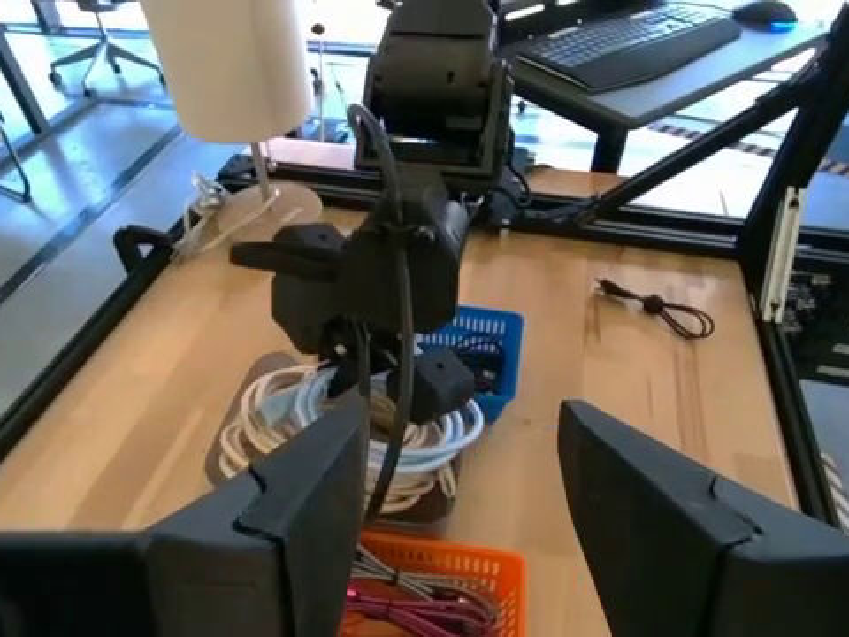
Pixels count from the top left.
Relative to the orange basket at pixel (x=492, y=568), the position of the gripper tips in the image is higher.
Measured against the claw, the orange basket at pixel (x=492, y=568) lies right.
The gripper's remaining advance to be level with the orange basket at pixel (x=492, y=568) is 23.4 cm.
